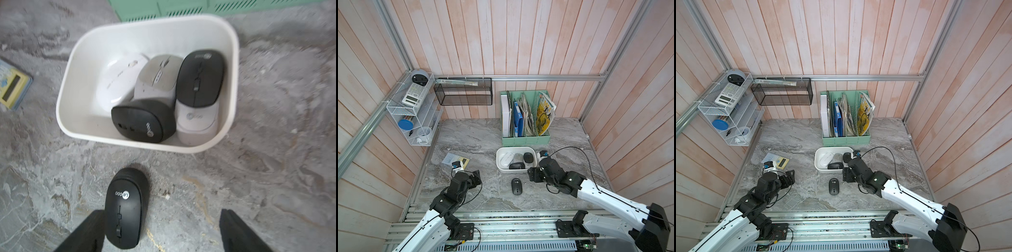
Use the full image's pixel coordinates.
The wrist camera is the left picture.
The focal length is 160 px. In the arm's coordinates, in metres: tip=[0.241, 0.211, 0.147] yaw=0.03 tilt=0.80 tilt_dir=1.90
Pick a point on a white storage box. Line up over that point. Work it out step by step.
White storage box: at (117, 40)
Going straight down, the gripper lands at: (194, 194)
Gap right in the image ≈ -0.111 m
Gap up in the image ≈ 0.226 m
Image right, in the arm's axes = (cos(yaw), sin(yaw)) = (cos(0.03), sin(0.03)) = (1.000, 0.030)
Image up, in the arm's axes = (-sin(yaw), cos(yaw)) = (-0.030, 1.000)
Move = gap right * image right + gap up * image up = -0.111 * (1.000, 0.030) + 0.226 * (-0.030, 1.000) = (-0.118, 0.223) m
Goal = tip + move = (0.241, 0.211) + (-0.118, 0.223) = (0.123, 0.434) m
Length of the move = sqrt((-0.118)^2 + 0.223^2) = 0.252 m
Lined up already (within 0.02 m)? 0.252 >= 0.02, so no
